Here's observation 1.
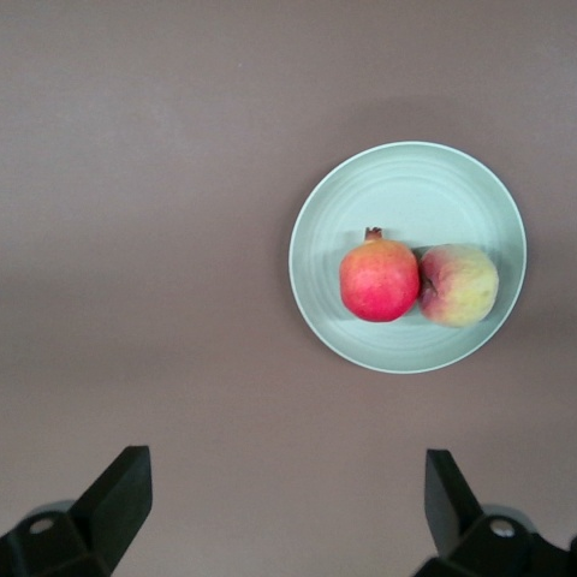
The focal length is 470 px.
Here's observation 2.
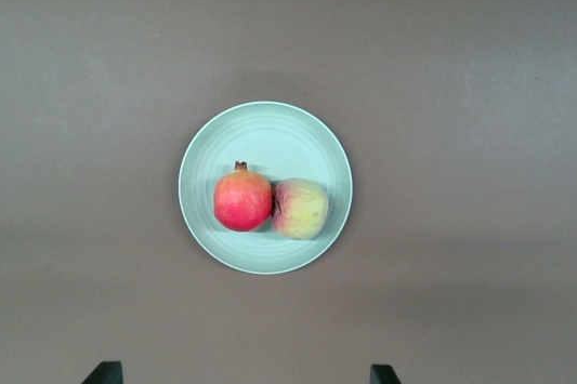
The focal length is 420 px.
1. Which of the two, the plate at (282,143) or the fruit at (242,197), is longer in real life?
the plate
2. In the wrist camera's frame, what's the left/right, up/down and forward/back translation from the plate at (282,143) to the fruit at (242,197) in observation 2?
left 48 mm; down 74 mm; back 52 mm
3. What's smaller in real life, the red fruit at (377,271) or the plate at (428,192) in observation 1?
the red fruit
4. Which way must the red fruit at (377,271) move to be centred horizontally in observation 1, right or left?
left
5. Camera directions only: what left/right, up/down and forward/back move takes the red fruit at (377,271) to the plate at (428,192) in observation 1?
right 55 mm; up 77 mm; forward 44 mm
